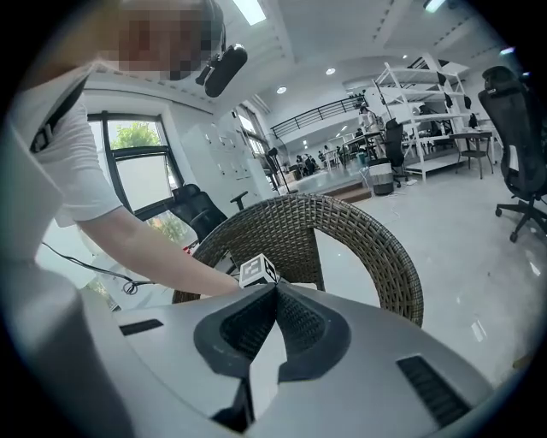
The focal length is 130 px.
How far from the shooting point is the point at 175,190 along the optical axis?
1160mm

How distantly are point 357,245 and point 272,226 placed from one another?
0.731 ft

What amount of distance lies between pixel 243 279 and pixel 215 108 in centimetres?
349.6

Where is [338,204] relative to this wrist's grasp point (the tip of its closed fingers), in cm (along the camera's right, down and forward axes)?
(12.9, -7.9, 13.3)

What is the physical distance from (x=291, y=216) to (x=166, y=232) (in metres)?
1.890

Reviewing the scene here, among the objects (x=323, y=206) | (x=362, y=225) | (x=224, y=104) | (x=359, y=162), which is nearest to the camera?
(x=362, y=225)

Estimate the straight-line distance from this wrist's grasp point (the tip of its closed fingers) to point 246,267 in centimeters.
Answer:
19.1

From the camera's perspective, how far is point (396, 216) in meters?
1.024

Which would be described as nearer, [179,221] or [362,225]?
[362,225]

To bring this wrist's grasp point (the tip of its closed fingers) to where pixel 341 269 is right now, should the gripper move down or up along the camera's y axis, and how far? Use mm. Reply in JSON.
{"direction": "down", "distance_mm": 332}

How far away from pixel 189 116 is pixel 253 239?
2631mm

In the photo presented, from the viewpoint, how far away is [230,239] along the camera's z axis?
1.292 feet

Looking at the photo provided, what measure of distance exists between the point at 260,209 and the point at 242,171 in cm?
184.1

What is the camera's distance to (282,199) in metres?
0.343

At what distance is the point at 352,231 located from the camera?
211mm

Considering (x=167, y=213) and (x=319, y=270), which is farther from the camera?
(x=167, y=213)

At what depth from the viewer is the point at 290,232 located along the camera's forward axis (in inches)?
13.31

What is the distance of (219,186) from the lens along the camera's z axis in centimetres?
157.2

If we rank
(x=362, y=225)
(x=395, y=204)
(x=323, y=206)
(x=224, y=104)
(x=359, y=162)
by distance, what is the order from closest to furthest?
1. (x=362, y=225)
2. (x=323, y=206)
3. (x=395, y=204)
4. (x=224, y=104)
5. (x=359, y=162)

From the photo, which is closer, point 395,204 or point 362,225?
point 362,225

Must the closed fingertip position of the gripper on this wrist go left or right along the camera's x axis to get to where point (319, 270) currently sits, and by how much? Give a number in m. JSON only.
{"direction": "right", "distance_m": 0.120}

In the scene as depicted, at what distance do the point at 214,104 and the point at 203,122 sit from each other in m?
0.734

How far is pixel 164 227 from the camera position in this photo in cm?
141.9

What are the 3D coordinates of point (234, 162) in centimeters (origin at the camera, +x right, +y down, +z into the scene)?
(-64.3, -85.4, 185.0)

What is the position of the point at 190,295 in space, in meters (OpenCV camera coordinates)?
(-0.259, 0.233, 0.311)

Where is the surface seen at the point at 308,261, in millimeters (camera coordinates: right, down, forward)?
(84, 113, 325)

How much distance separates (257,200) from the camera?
7.352 feet
